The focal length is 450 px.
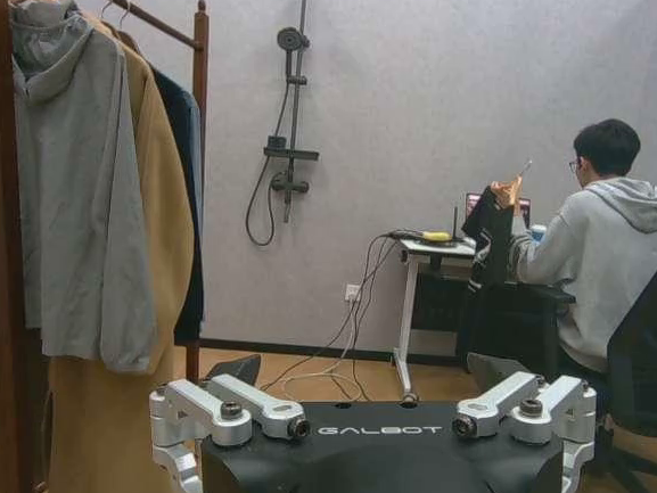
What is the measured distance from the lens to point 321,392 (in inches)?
79.83

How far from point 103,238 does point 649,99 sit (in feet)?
8.278

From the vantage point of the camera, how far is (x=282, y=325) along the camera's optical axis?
2.427m

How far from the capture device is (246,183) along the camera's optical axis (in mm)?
2315

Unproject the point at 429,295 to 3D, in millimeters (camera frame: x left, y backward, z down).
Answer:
(-494, -2161, 239)

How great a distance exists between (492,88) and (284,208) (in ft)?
3.978

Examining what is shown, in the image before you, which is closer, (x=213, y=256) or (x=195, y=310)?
(x=195, y=310)

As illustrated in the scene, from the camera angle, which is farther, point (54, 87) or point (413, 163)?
point (413, 163)

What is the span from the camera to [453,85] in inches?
87.79

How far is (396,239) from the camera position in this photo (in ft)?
6.907

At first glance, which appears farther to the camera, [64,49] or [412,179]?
[412,179]

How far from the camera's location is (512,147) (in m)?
2.273

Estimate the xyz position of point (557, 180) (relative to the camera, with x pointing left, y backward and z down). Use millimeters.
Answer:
(-1194, -2297, -345)

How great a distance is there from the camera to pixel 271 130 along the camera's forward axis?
227.3 cm

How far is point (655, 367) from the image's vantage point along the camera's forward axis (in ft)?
4.085

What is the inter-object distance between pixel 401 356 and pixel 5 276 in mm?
1745

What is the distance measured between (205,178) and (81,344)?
153.4cm
